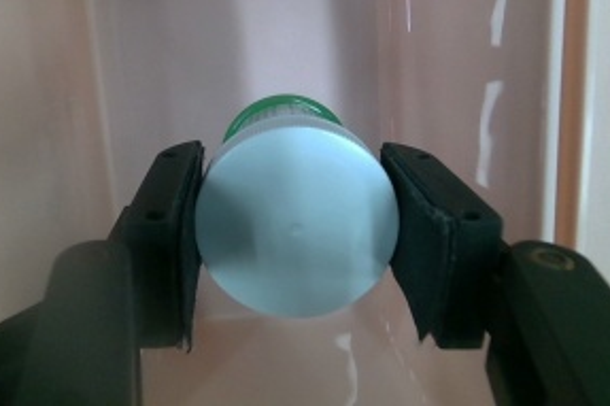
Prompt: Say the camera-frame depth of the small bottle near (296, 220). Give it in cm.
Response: 8.8 cm from the camera.

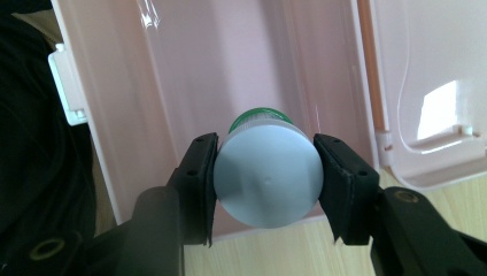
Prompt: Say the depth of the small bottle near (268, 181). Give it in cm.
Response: 8.8 cm from the camera.

